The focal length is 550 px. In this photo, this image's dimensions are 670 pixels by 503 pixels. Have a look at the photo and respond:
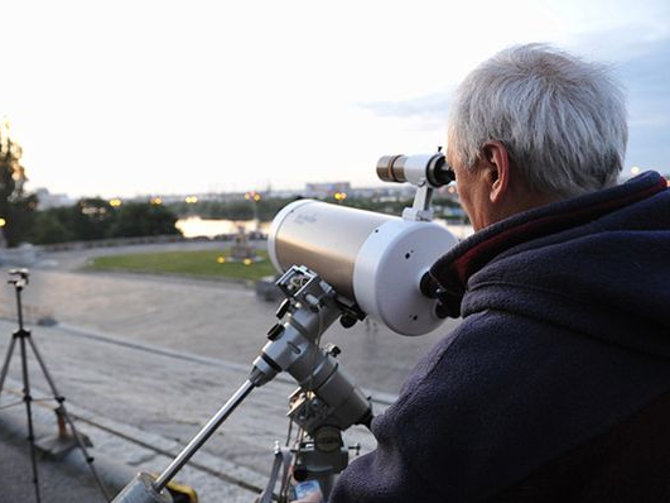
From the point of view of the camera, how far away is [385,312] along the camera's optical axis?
1922mm

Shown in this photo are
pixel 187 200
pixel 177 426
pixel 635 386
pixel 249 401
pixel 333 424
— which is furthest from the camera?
pixel 187 200

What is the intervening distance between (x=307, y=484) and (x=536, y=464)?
1111 mm

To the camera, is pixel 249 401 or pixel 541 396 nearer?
pixel 541 396

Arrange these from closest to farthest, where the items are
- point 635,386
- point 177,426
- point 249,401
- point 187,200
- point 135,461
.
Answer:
1. point 635,386
2. point 135,461
3. point 177,426
4. point 249,401
5. point 187,200

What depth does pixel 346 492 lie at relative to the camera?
1042 mm

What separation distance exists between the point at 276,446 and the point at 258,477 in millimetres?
1453

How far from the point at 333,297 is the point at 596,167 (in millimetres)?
1156

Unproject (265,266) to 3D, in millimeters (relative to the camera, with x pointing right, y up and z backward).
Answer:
(-3151, -659, -25042)

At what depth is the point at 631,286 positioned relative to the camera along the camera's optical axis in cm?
80

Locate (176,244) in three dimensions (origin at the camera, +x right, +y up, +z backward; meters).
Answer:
(-11.53, 0.50, -40.09)

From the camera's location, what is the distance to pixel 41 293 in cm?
1861

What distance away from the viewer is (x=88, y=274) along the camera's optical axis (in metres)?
23.5

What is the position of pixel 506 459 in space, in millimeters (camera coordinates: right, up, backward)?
(263, -318, -841)

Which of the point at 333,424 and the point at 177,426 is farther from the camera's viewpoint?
the point at 177,426

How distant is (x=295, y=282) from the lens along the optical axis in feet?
6.46

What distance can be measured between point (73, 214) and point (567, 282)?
46.4 m

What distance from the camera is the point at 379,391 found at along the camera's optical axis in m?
8.01

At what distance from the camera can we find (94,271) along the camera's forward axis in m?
24.6

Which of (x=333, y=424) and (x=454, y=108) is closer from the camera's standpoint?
(x=454, y=108)

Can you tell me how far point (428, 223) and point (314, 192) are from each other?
1.14m

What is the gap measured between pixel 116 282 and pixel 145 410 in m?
16.6

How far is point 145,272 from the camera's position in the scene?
23.1 m
